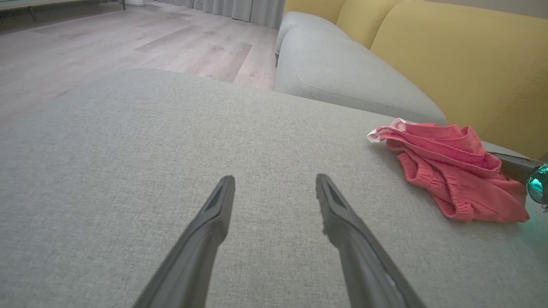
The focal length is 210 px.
Q: depth of point (224, 167)
In cm, please. Answer in a sentence.
A: From where the picture was taken, point (224, 167) is about 22.7 centimetres away.
Q: Of the two, point (373, 218) and point (315, 250), which one is farther back? Answer in a sentence.
A: Of point (373, 218) and point (315, 250), the camera is farther from point (373, 218).
Q: How do point (112, 174) and point (325, 28) compare, which is closer to the camera? Answer in a sentence.
A: From the camera's viewpoint, the closer of point (112, 174) and point (325, 28) is point (112, 174).
Q: Ranking point (110, 123) and point (50, 34) by distance from the camera, which comes out farther? Answer in a sentence.
A: Measured from the camera, the farther of point (110, 123) and point (50, 34) is point (50, 34).
Q: Give the 3D distance separating point (315, 250) and point (110, 123). In cm, please. Answer in a sentence.
A: The distance of point (315, 250) from point (110, 123) is about 27.5 centimetres.
